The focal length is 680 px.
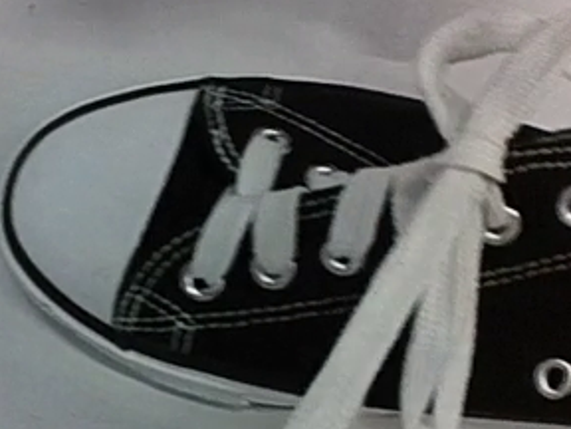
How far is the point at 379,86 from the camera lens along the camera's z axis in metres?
0.21

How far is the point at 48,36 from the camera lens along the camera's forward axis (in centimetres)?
24.6

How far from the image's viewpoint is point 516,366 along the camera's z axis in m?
0.14

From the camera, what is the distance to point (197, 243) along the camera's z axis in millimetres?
155

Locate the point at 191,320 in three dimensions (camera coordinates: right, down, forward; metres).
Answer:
(-0.022, 0.025, 0.155)

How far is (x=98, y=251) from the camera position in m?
0.16

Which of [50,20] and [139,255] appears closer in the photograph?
[139,255]

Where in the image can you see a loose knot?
[470,161]

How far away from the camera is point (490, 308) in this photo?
14.2 cm

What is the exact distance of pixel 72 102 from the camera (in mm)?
231

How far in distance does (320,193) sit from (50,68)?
0.465 feet

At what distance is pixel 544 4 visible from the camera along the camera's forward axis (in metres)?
0.21

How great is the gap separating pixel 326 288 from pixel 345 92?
58mm

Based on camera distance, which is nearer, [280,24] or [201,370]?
[201,370]

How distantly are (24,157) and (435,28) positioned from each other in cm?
13.5

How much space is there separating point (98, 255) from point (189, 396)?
0.05 metres

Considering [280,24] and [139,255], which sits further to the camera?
[280,24]

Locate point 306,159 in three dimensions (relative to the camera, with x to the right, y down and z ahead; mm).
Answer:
(5, -13, 168)
